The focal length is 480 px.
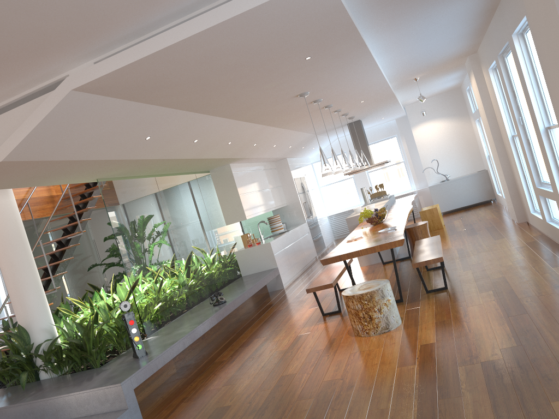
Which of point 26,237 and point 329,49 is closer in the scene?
point 329,49

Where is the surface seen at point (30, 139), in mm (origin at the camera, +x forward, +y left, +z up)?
(3431, 1762, 497)

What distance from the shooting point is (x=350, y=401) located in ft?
10.6

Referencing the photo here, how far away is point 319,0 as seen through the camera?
2.98 meters

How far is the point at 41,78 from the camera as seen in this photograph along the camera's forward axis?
3346 mm

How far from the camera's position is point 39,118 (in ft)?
10.9

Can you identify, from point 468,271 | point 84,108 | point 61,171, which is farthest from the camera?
point 468,271

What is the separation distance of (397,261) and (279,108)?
3062 millimetres

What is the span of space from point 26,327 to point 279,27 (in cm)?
400

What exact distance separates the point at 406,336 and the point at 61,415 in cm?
304

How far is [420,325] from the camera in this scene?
4.28 meters

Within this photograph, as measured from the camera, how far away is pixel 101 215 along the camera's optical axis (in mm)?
9120

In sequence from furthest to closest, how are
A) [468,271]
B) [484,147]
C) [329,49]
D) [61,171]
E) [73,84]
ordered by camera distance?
[484,147]
[468,271]
[61,171]
[329,49]
[73,84]

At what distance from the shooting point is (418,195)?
39.7ft

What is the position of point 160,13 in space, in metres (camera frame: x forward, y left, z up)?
(2.91, 0.71, 1.18)

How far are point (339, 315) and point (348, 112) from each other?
4019mm

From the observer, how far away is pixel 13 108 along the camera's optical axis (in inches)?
141

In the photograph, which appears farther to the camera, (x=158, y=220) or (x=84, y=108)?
(x=158, y=220)

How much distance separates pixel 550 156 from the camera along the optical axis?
4.91 metres

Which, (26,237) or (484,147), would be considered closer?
(26,237)

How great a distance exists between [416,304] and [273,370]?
1.65 meters

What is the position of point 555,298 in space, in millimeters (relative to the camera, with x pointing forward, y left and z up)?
(3943, -2252, -723)

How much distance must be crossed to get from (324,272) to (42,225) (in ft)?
15.3
